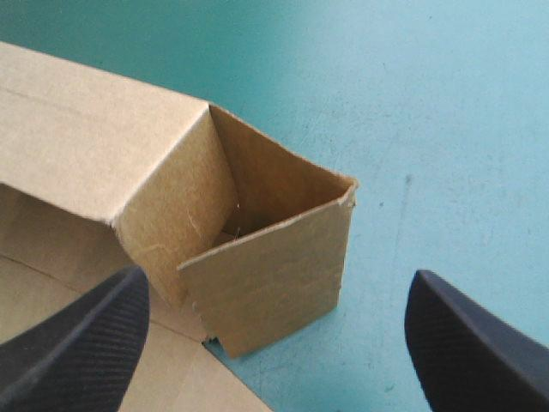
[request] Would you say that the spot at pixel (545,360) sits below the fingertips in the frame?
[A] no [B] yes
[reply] [B]
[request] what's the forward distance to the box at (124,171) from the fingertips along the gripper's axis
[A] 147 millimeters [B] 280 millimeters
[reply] [A]
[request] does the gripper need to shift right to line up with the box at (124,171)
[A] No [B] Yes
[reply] [A]
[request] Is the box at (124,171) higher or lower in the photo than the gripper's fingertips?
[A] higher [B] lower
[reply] [A]
